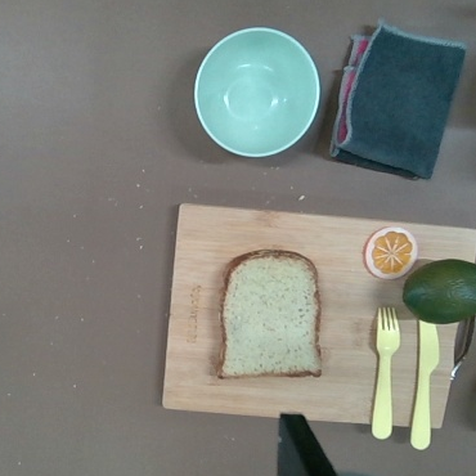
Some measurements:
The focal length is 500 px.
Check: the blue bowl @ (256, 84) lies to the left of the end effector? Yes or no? no
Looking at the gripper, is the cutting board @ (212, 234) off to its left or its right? right
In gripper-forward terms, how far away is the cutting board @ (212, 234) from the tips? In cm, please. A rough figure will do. around 38 centimetres
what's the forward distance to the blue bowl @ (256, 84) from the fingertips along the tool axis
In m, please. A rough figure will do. around 0.37 metres
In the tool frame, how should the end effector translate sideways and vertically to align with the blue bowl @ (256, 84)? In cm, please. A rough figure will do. right 10 centimetres and up 18 centimetres
